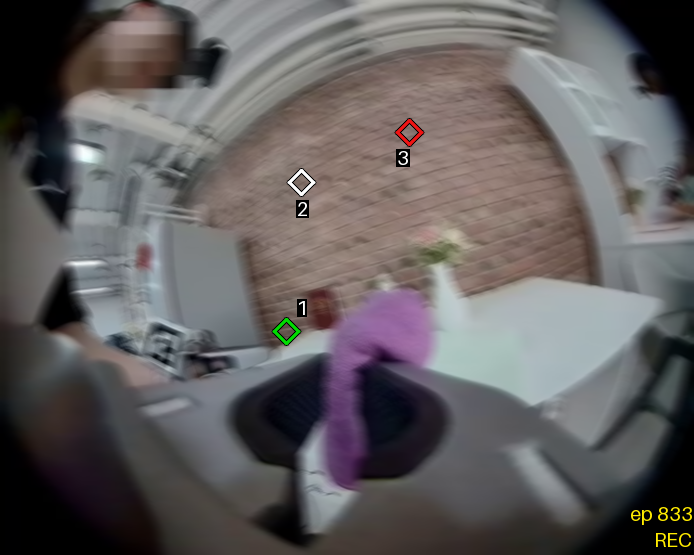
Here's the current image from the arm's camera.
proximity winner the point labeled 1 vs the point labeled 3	point labeled 3
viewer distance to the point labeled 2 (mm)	923
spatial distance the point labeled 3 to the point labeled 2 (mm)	685
